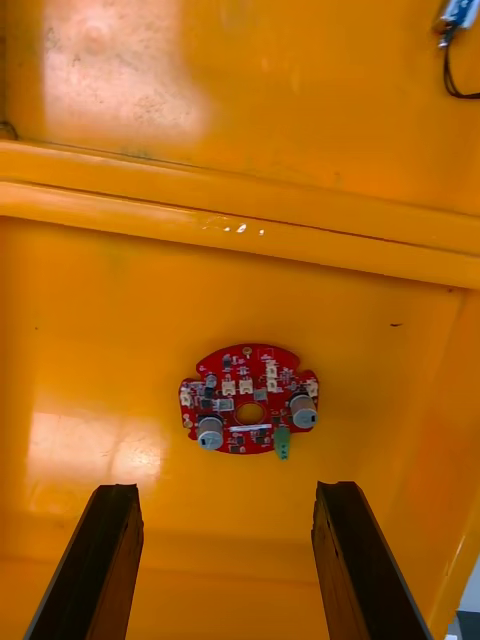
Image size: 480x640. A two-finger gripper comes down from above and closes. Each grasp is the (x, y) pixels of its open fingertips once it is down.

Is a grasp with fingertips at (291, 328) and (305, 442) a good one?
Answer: Yes

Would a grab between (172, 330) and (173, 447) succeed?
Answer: No

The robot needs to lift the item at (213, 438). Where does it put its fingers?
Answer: [[189, 353], [324, 363]]

